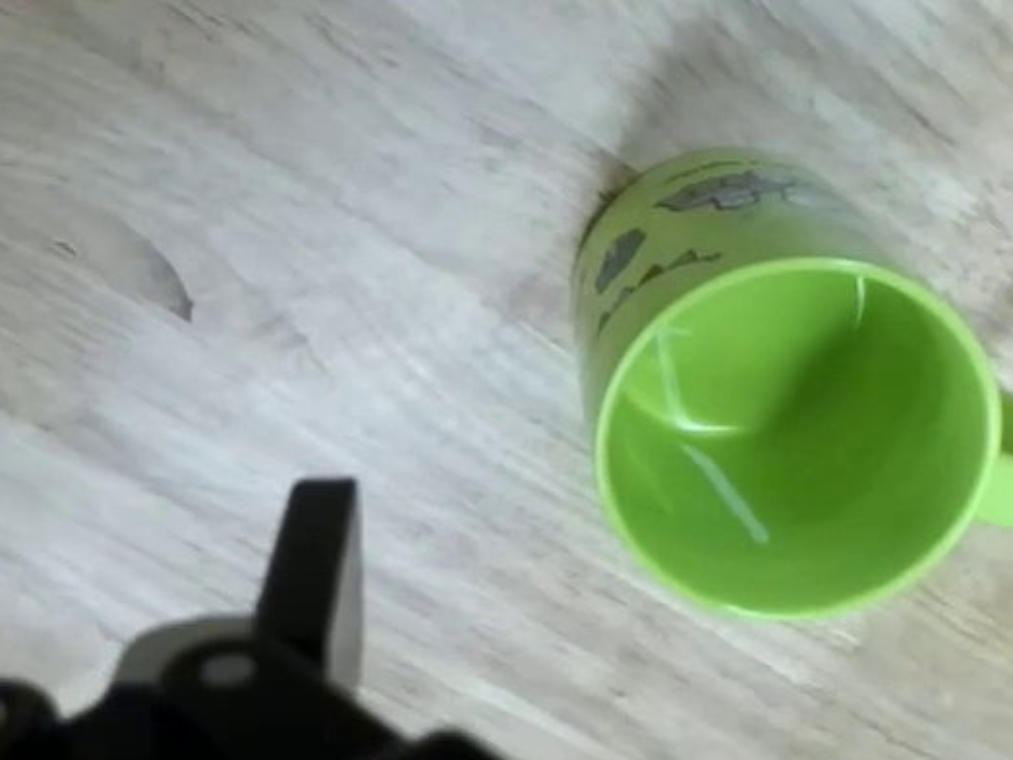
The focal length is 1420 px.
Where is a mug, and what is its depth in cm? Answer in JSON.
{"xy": [785, 443], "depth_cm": 38.2}
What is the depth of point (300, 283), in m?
0.39
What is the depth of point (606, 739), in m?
0.44
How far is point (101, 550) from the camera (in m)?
0.42
